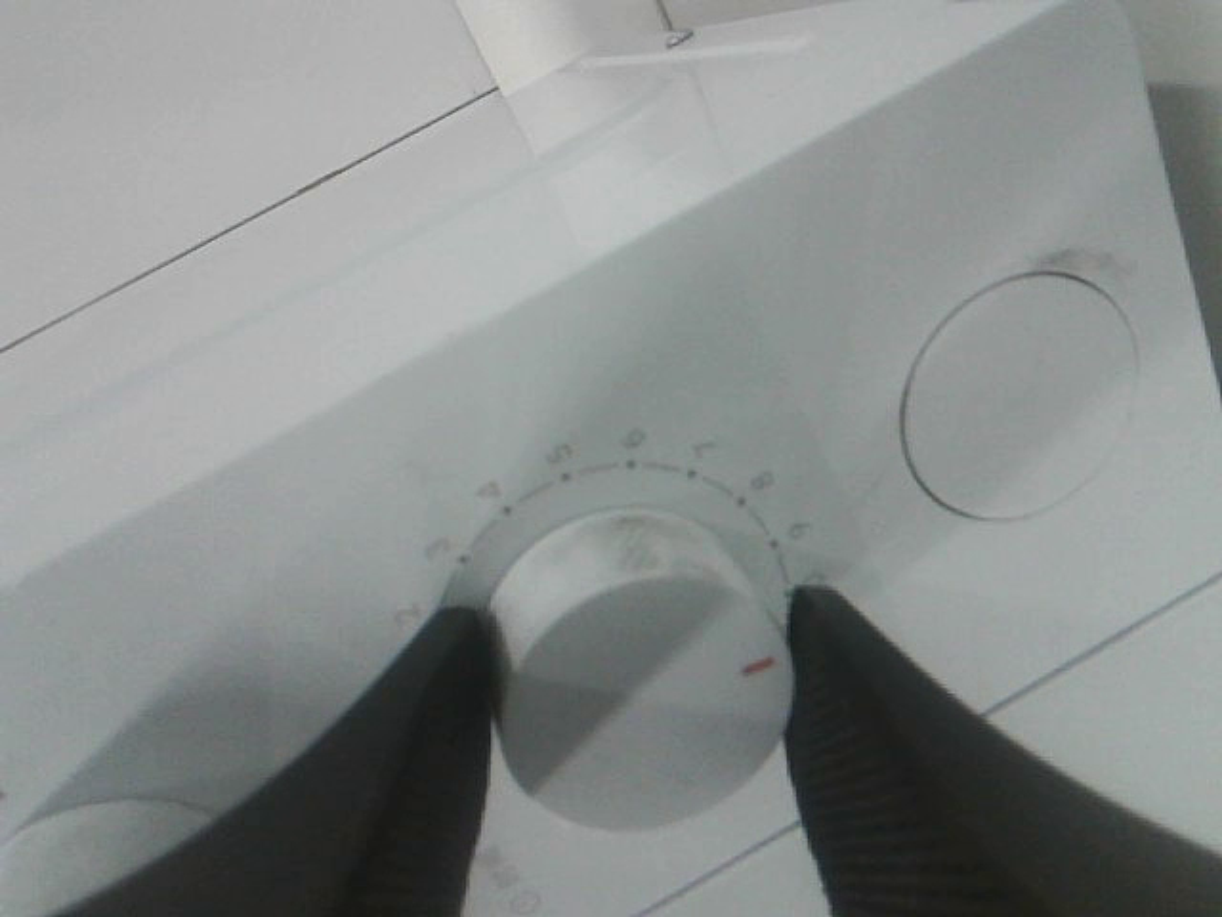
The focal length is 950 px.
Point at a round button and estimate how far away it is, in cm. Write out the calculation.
Location: (646, 658)
Edge pixels: (632, 511), (654, 825)
Apparent size = √((654 - 632)² + (825 - 511)²) = 315 px
True size ≈ 3.8 cm
Distance = focal length · true size / apparent size = 950 · 3.8 / 315 = 11.5 cm
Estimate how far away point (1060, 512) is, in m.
0.14
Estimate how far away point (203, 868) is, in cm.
7.0
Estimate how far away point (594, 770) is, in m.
0.11
